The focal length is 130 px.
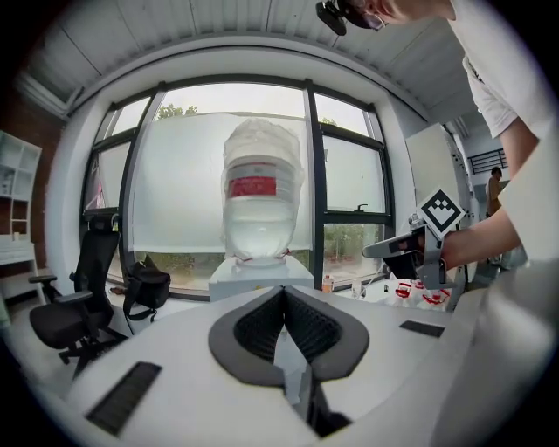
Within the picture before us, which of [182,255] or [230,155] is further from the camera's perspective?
[182,255]

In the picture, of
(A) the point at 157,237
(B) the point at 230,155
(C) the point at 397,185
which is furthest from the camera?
(C) the point at 397,185

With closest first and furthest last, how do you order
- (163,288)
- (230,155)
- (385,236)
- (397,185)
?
(230,155)
(163,288)
(397,185)
(385,236)

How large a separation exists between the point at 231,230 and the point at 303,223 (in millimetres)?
749

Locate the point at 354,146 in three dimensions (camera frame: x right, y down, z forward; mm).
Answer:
(756, -776, 1137)

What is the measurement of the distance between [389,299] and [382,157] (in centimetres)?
143.8

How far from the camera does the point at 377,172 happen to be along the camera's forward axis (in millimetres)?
1198

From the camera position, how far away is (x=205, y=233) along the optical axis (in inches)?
37.02

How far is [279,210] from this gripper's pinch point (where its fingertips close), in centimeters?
29.4

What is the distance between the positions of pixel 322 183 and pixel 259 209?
802 millimetres

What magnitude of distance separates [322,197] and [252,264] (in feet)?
2.645

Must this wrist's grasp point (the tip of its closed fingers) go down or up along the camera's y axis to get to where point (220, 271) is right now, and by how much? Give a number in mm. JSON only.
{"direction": "down", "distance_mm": 94}

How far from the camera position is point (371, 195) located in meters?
1.173

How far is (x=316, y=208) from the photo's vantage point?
3.255 feet

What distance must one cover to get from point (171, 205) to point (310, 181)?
3.779ft

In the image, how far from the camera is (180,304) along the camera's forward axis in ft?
2.457

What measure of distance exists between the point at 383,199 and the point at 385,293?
3.133 feet

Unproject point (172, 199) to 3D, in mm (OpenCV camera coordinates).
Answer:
(-869, -183, 888)

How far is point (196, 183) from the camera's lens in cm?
92.5

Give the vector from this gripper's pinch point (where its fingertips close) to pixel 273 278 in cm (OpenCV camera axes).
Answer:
(-2.5, 9.8, 23.0)

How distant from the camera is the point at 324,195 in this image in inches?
39.74

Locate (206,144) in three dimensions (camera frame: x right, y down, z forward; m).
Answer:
(-0.618, -0.654, 0.933)

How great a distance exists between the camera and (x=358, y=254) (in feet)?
3.990

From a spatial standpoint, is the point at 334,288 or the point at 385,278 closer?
the point at 334,288

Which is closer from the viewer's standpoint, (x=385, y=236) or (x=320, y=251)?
(x=320, y=251)

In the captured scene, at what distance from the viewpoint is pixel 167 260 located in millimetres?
881

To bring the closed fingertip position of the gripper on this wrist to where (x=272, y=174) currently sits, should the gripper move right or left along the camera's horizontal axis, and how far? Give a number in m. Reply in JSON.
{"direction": "left", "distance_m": 0.032}
